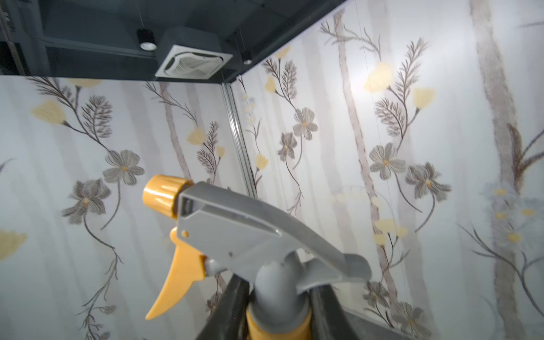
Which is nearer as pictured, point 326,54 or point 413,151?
point 413,151

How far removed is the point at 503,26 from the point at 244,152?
33.27 inches

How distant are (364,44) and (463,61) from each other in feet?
0.74

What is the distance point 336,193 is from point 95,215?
75.5 centimetres

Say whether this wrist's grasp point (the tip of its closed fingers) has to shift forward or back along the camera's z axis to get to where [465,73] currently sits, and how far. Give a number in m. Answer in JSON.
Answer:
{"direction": "forward", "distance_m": 0.318}

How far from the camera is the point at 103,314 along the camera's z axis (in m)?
0.56

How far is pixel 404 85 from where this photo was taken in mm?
492

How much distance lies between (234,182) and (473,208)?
0.80m

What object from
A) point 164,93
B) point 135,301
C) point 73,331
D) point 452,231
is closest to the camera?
point 452,231

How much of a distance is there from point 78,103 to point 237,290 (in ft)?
2.56

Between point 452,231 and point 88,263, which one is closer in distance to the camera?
point 452,231

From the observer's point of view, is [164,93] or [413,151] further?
[164,93]

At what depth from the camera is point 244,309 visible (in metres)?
0.08

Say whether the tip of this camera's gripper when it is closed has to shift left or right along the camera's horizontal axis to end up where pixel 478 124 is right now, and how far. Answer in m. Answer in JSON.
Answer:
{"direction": "right", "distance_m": 0.440}

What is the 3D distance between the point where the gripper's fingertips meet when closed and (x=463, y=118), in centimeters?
55.7

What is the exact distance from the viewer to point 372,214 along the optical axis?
607mm

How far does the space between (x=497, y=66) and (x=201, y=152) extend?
2.879ft

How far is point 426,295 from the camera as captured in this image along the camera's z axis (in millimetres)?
547

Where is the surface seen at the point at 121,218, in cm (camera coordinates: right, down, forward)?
(-48.9, 15.7, 60.6)

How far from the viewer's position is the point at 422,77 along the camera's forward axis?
18.24 inches

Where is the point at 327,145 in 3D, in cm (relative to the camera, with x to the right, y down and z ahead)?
(18.0, -6.3, 66.5)

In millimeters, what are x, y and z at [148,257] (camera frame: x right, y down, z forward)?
(-428, 287, 643)

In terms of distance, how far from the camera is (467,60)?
0.41m

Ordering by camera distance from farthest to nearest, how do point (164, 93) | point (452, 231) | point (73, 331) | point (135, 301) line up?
point (164, 93) → point (135, 301) → point (73, 331) → point (452, 231)

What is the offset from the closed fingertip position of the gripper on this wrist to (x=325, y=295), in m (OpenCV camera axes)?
(0.018, -0.005, -0.023)

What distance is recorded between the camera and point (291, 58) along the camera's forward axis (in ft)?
2.28

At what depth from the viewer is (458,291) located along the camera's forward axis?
49.4 centimetres
